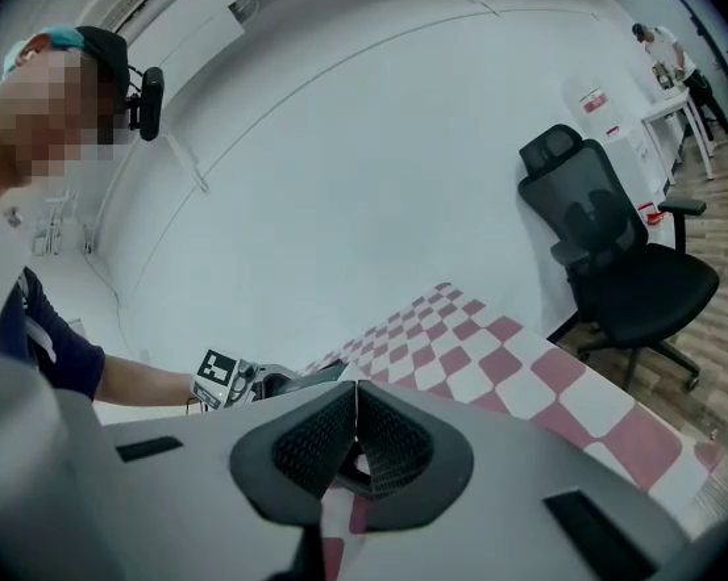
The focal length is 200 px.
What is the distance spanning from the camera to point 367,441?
95mm

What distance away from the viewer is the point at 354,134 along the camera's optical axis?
33.40 inches

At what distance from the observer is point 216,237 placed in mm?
1010

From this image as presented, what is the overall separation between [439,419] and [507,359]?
35.8 centimetres

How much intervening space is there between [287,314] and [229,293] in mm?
408

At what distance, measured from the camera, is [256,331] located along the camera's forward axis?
108.9 centimetres

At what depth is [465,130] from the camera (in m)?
0.791

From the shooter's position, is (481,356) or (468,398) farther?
(481,356)

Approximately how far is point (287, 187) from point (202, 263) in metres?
0.750

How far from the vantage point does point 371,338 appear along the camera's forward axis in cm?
88.7

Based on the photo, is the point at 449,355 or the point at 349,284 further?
the point at 349,284

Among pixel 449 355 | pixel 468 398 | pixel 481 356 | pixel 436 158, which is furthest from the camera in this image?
pixel 436 158

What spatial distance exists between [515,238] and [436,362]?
33.49 inches

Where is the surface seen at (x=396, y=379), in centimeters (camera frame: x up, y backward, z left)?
(-23.7, -50.3, -8.8)

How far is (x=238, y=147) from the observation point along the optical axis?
0.903 m

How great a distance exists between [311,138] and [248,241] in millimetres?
659

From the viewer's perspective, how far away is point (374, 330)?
3.153 ft

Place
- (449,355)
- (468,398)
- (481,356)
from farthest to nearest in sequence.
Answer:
(449,355), (481,356), (468,398)

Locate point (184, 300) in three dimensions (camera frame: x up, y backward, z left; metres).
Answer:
(-0.081, -1.115, 1.265)

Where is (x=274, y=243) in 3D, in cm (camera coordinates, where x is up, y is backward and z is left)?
(24.8, -98.3, 47.6)

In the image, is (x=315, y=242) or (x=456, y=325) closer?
(x=456, y=325)

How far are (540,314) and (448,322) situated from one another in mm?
817

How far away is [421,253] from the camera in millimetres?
928
